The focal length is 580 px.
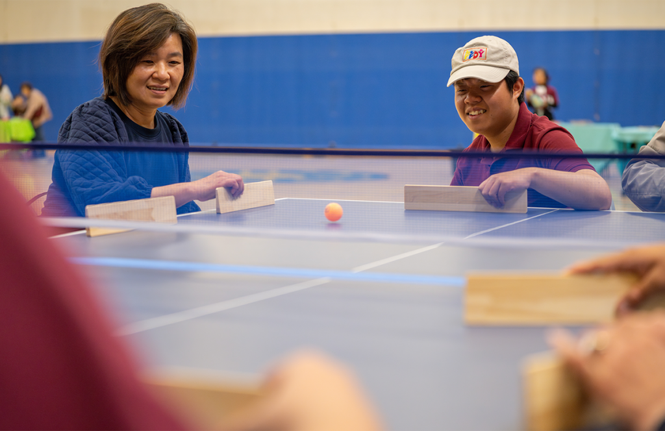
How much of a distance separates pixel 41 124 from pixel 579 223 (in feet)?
36.4

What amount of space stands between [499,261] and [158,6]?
2.00 metres

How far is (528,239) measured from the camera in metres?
1.47

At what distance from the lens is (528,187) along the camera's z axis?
2.32 m

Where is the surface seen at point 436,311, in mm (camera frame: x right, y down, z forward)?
(189, 174, 1057)

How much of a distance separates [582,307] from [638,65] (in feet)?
33.3

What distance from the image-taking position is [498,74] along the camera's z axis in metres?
2.57

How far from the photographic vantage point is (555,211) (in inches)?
92.8

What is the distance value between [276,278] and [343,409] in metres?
0.98

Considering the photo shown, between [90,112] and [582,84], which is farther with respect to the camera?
[582,84]

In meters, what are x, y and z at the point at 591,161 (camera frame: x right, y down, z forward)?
(2.64, -0.55, 5.93)

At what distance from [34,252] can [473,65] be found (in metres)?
2.61

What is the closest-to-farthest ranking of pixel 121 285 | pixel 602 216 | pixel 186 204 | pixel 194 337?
pixel 194 337
pixel 121 285
pixel 602 216
pixel 186 204

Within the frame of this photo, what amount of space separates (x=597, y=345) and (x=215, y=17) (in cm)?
1107

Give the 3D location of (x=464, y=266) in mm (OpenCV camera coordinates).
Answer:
(317, 122, 1395)

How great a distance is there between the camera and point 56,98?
11758mm

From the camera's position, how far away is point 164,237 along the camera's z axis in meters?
1.78

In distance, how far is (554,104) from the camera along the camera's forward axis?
346 inches

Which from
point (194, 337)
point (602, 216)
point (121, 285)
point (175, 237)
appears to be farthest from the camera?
point (602, 216)

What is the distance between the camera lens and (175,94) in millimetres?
2836

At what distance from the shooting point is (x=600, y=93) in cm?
976

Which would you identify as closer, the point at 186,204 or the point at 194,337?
the point at 194,337

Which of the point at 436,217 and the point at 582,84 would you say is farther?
the point at 582,84
